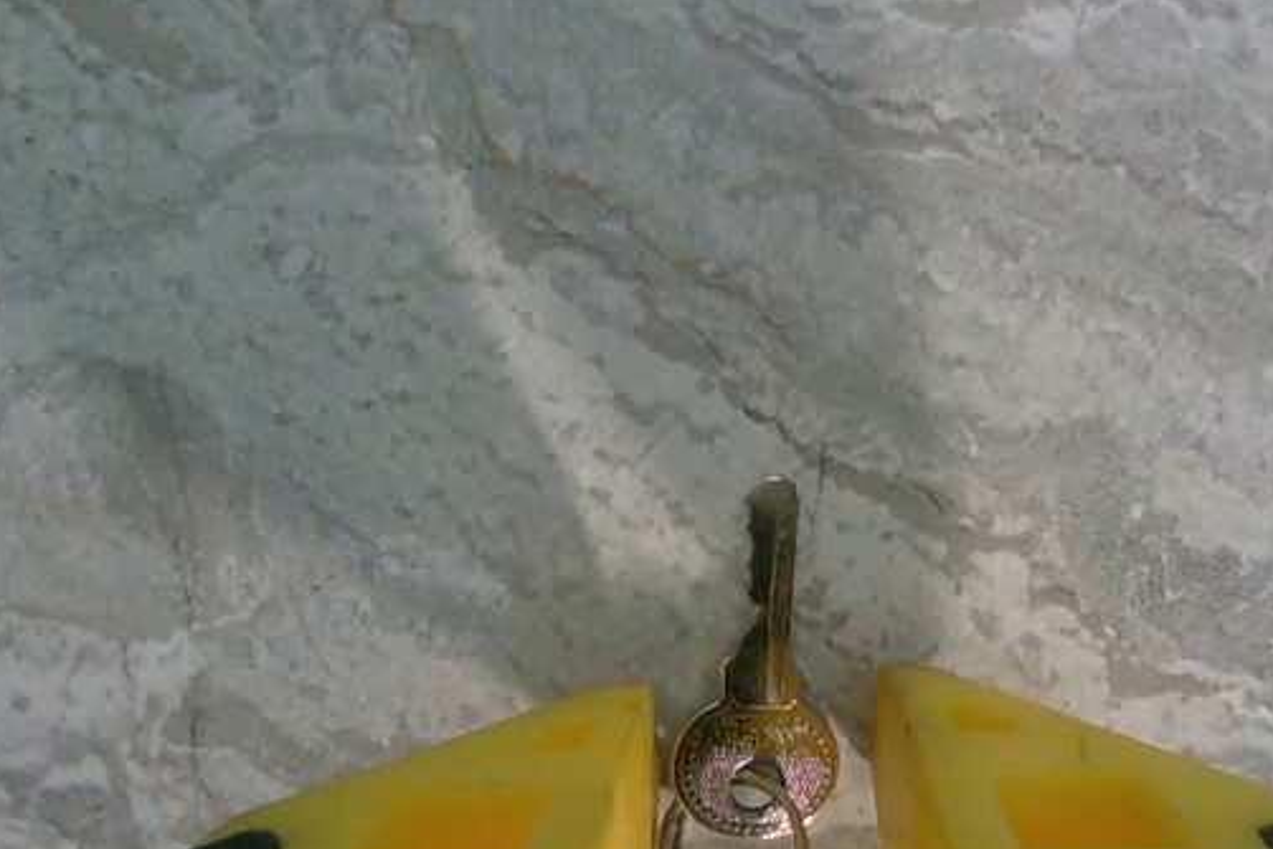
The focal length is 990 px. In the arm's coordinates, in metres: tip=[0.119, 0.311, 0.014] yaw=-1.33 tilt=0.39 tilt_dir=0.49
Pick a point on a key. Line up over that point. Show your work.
Key: at (769, 733)
Where the gripper would land: (770, 728)
Error right in the image ≈ 0.000 m
Error up in the image ≈ 0.000 m
Image right, in the arm's axes = (cos(yaw), sin(yaw)) = (cos(-1.33), sin(-1.33)) = (0.238, -0.971)
Image up, in the arm's axes = (-sin(yaw), cos(yaw)) = (0.971, 0.238)
Move = error right * image right + error up * image up = 0.000 * (0.238, -0.971) + 0.000 * (0.971, 0.238) = (0.000, 0.000) m
New position = tip + move = (0.119, 0.311) + (0.000, 0.000) = (0.119, 0.311) m
Length of the move = sqrt(0.000^2 + 0.000^2) = 0.000 m
Lined up already (within 0.02 m)? 0.000 < 0.02, so yes
